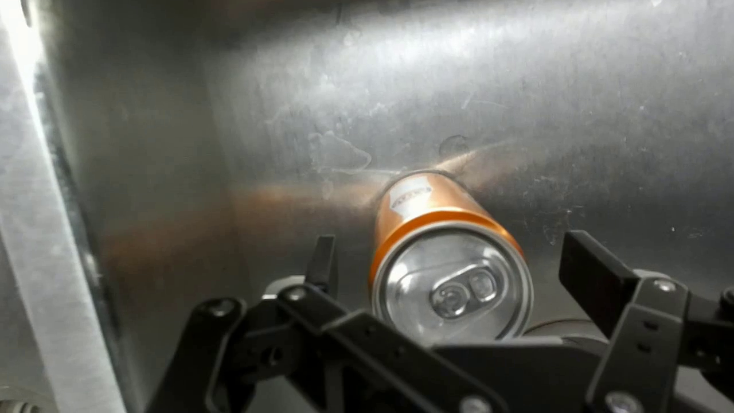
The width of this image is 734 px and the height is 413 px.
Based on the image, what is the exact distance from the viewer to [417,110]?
0.764ft

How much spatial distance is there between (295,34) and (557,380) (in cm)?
20.7

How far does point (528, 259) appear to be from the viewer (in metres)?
0.247

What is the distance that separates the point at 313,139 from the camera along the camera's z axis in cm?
23.9

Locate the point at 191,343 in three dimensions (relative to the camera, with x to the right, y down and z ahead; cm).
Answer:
(-4.0, 3.1, 9.5)

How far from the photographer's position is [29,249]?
0.119 metres

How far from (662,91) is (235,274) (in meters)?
0.258

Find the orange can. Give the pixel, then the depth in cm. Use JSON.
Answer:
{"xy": [451, 264], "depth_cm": 16.0}

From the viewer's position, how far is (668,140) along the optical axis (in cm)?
23.0

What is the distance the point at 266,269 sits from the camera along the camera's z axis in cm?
25.6

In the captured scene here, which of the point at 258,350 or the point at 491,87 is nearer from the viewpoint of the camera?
the point at 258,350

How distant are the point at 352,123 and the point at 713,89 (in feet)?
0.633

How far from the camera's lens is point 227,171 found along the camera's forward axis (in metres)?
0.244

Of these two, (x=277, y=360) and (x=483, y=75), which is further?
(x=483, y=75)

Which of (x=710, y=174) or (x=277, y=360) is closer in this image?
(x=277, y=360)

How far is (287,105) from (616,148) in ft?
0.603

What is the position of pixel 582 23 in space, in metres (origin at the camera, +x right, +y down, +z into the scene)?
(0.111, -0.097, 0.220)

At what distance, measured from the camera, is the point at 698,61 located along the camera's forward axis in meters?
0.221
